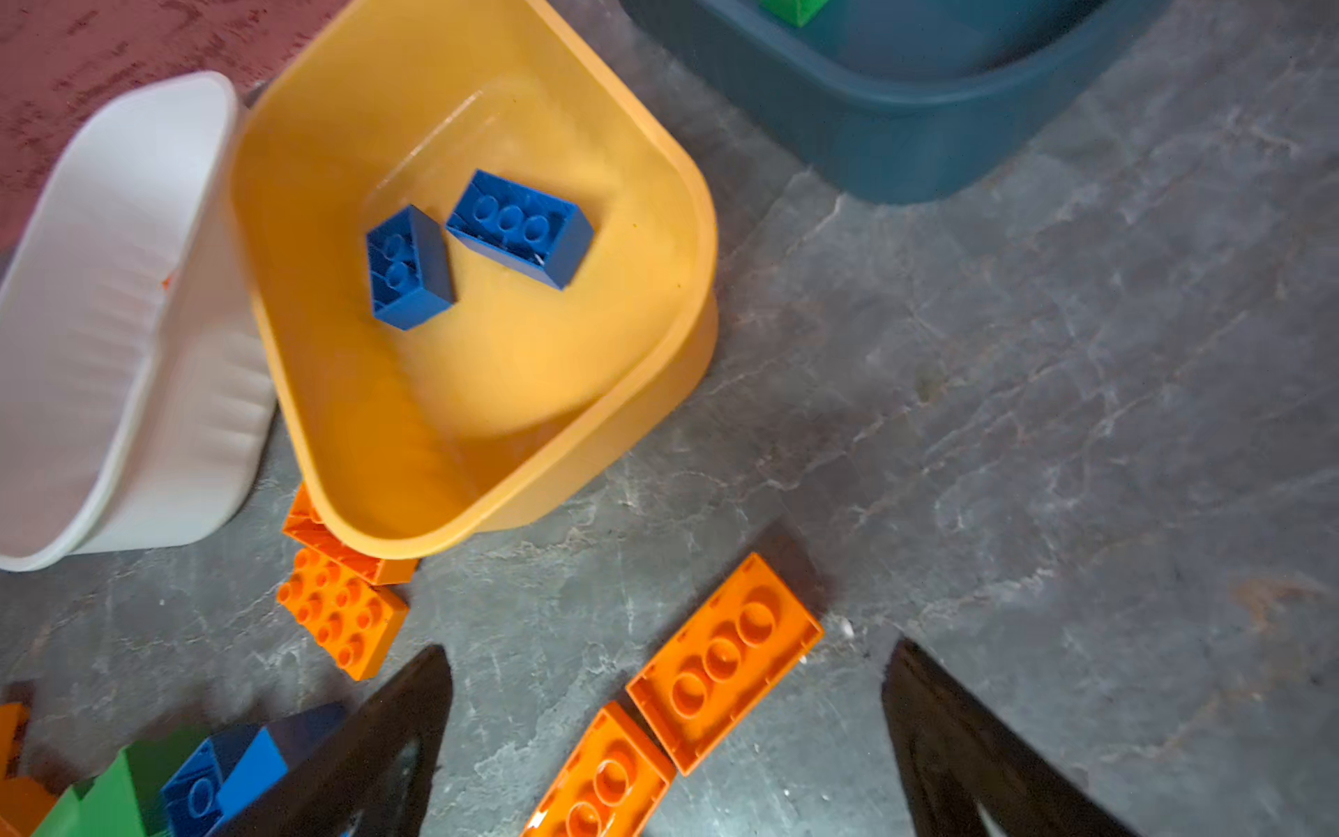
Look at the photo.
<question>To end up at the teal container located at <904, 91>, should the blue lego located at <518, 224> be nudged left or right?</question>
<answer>Right</answer>
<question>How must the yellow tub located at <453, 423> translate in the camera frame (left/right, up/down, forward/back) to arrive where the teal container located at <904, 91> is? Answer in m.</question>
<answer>Right: 0.165 m, up: 0.087 m and back: 0.098 m</answer>
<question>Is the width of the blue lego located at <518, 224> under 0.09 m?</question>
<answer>Yes</answer>
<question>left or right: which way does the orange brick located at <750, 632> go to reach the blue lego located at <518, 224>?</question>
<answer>Left</answer>
